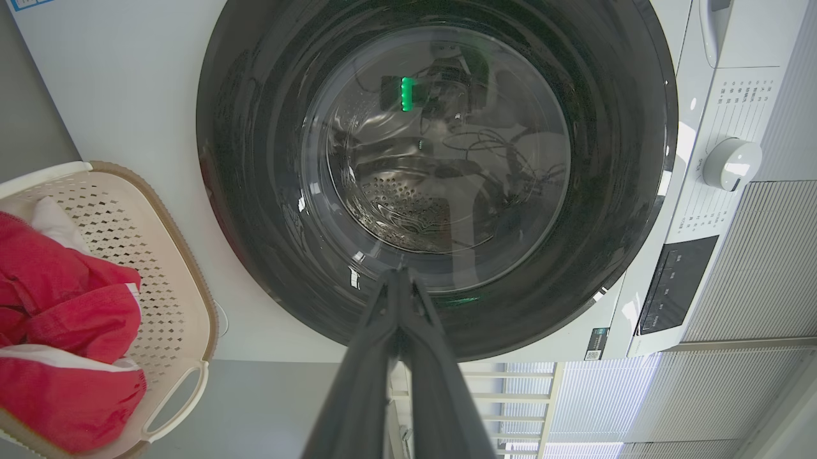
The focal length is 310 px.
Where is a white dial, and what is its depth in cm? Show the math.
Position in the image: (736, 157)
Endpoints: (724, 189), (740, 139)
Span in pixels = √((740 - 724)² + (189 - 139)²) = 52 px
Physical span ≈ 4.7 cm
Distance from the camera = focal length · physical span / span in pixels = 310 · 4.7 / 52 = 28.0 cm
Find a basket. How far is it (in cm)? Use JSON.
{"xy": [106, 198], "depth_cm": 33.6}
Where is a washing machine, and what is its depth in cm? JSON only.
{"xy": [492, 144], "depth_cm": 32.8}
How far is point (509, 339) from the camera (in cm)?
36.7
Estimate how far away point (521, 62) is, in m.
0.277
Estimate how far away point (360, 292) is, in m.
0.380
